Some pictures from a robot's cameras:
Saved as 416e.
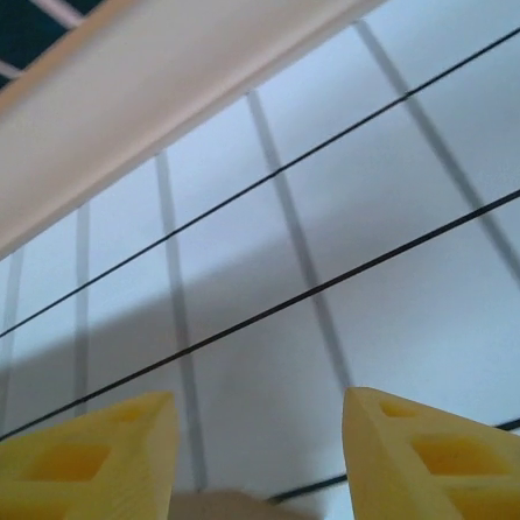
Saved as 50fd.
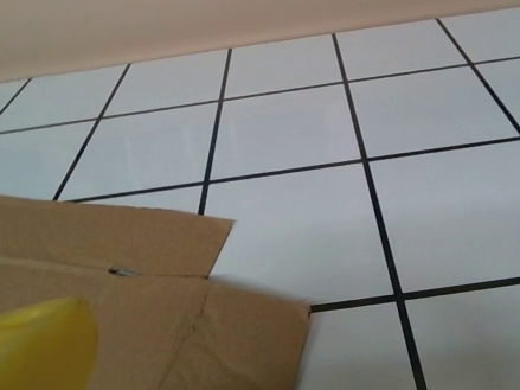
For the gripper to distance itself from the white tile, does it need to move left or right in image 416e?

Left

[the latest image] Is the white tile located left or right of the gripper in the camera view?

Right

